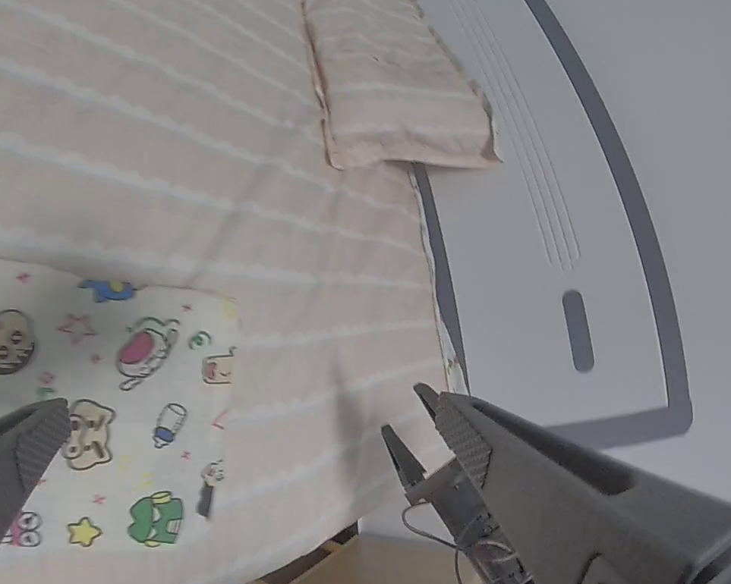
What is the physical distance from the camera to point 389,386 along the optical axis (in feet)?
2.12

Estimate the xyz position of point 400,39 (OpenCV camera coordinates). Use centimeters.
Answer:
(10.5, -55.0, 77.8)

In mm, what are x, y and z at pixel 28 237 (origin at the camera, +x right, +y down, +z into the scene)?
(-246, -31, 219)

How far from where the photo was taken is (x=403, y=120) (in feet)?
2.26

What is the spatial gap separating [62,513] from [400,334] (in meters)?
0.58

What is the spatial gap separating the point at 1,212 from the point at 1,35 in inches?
6.82

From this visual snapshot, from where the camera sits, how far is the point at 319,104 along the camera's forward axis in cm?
63.1

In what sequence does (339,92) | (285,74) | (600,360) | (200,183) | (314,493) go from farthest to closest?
(600,360)
(339,92)
(285,74)
(314,493)
(200,183)

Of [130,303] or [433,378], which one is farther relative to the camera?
[433,378]

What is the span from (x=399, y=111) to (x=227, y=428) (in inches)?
23.24

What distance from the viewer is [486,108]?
0.84 meters

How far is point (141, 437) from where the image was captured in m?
0.26

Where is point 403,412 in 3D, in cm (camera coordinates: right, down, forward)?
(6.7, 20.1, 67.5)

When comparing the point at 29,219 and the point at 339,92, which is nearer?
the point at 29,219

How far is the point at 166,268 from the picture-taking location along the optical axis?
329 mm

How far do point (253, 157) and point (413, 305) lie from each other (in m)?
0.44

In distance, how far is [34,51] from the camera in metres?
0.22

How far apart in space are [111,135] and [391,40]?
0.68m

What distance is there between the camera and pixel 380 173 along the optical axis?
784mm

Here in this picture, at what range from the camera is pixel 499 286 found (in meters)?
0.85

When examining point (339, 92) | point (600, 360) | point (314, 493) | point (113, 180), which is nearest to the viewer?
point (113, 180)

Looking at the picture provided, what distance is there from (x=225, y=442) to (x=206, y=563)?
118mm

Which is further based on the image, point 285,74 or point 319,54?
point 319,54
